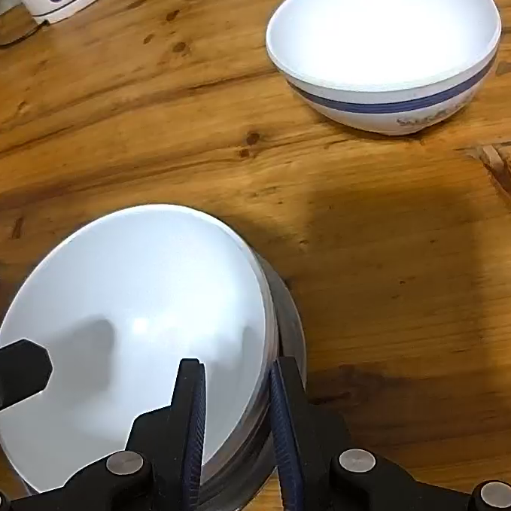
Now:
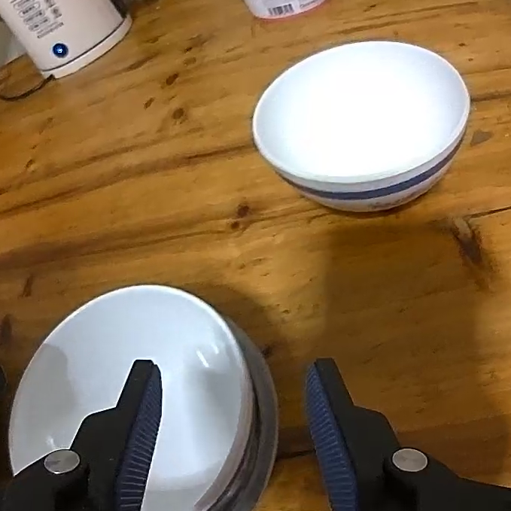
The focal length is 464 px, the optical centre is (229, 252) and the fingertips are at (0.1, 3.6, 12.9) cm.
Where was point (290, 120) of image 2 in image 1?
[306, 34]
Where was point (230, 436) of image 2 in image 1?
[248, 389]
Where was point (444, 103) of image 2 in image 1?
[472, 21]
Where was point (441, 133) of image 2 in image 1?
[471, 48]
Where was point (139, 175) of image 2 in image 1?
[139, 108]
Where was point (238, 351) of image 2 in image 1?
[260, 277]
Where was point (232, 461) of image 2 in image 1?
[250, 417]
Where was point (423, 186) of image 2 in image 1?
[452, 105]
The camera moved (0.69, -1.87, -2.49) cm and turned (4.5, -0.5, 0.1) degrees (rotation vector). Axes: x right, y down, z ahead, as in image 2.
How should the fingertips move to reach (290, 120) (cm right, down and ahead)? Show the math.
Same point in image 1: (306, 34)
Lens distortion: too large to triangulate
Depth by eye ≈ 24.6 cm
Right of the camera ≈ 3.3 cm
Down from the camera ≈ -7.3 cm
From the fingertips = (right, down, depth) − fingertips = (3.3, -7.3, 24.6) − (0.1, 3.6, 12.9) = (3.2, -10.9, 11.7) cm
If I closed now, would that point be between the fingertips? no
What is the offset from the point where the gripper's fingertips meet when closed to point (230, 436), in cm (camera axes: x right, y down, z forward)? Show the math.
Same point in image 1: (248, 389)
Lens distortion: large, but it has little effect on this depth
Without the rotation = (248, 389) rotated by (-4.5, 0.5, -0.1) degrees = (253, 430)
Disparity in x = 253 − 230 = 23 px
Pixels from centre = 253 − 229 = 24 px
Depth = (focal length × move right − pixels from centre × move ahead) / disparity = (464 × 0.69 − 24 × (-2.49)) / 23 = (320.16 − (-59.76)) / 23 = 379.92 / 23 = 16.5 cm
Right of the camera ≈ 0.0 cm
Down from the camera ≈ 6.9 cm
From the fingertips = (right, down, depth) − fingertips = (0.0, 6.9, 16.5) − (0.1, 3.6, 12.9) = (-0.1, 3.3, 3.6) cm
If I closed now, would that point be between the fingertips? no
